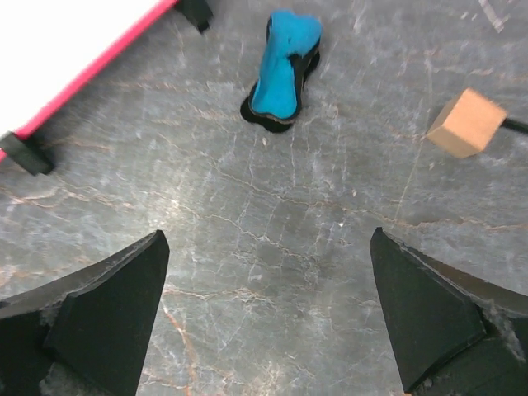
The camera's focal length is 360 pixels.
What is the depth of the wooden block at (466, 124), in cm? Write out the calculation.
Real span ≈ 3.9 cm
Opposite edges: (448, 151), (485, 98)
Span in pixels = sqrt((485 - 448)^2 + (151 - 98)^2) = 65 px
Distance from the camera = focal length * real span / span in pixels = 360 * 3.9 / 65 = 21.6 cm
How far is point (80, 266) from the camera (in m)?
0.255
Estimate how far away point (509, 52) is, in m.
0.251
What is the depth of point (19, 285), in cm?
25.6
